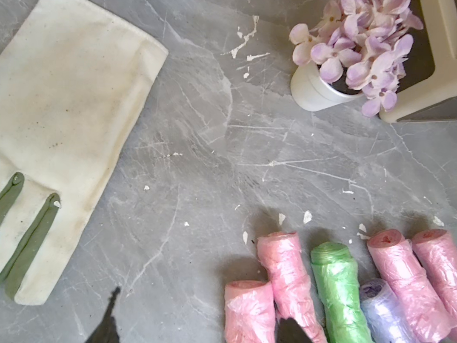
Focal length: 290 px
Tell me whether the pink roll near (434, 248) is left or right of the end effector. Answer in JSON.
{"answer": "right"}
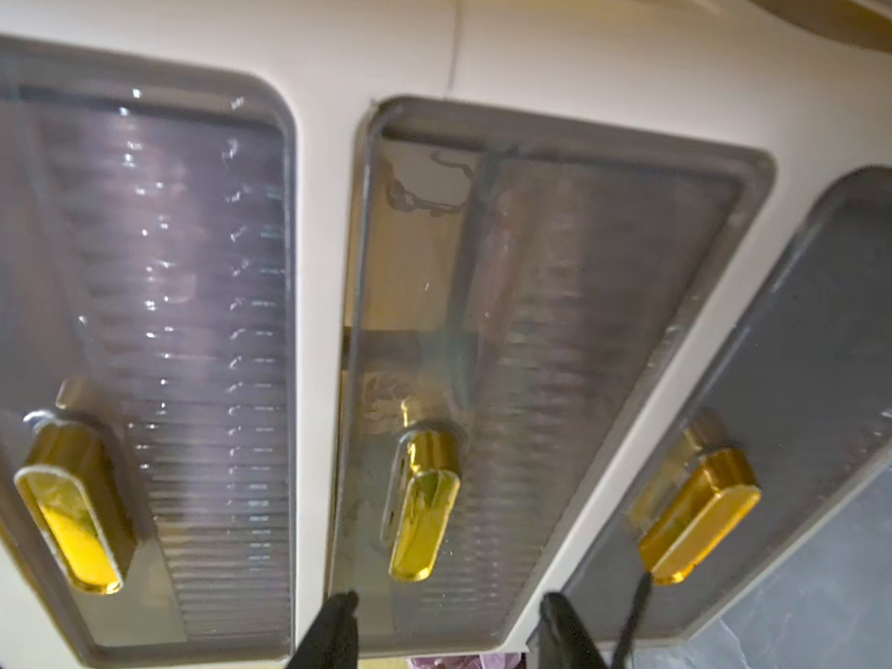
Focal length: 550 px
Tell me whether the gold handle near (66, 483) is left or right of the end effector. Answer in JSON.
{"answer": "left"}
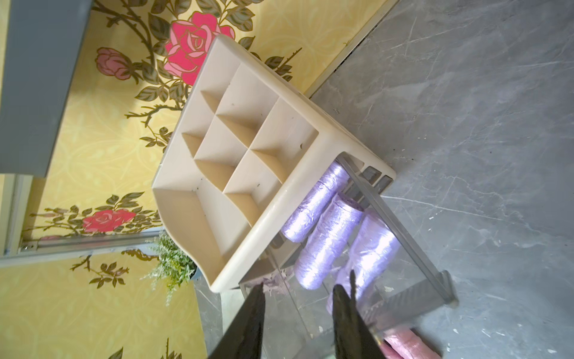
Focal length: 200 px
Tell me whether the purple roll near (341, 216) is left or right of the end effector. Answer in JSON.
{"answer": "right"}
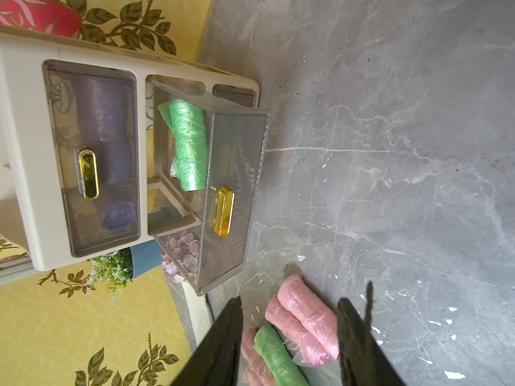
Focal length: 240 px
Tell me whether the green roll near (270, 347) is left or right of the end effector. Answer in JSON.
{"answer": "left"}
